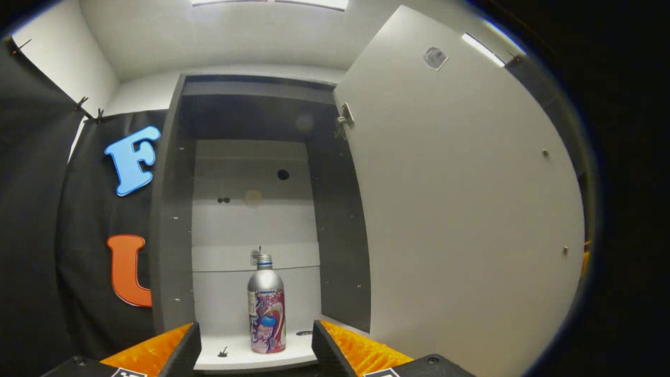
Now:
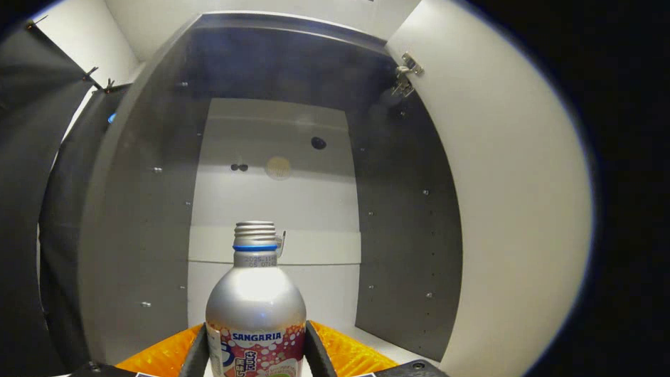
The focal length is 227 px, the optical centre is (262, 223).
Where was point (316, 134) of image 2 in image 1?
[281, 166]
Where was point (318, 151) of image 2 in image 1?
[283, 182]
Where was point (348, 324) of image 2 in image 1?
[317, 312]
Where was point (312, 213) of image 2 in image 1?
[280, 230]
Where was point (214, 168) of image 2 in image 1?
[205, 201]
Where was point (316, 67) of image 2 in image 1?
[278, 116]
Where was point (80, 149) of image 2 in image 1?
[83, 179]
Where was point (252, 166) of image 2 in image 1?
[233, 199]
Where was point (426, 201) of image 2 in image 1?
[354, 222]
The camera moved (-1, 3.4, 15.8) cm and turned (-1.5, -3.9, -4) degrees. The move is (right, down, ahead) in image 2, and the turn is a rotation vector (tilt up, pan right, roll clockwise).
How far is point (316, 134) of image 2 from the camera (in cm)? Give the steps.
Same point in image 1: (281, 166)
Lens distortion: too large to triangulate
Estimated depth ≈ 49.0 cm
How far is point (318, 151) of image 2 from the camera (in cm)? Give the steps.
Same point in image 1: (283, 182)
Lens distortion: too large to triangulate
Estimated depth ≈ 48.0 cm
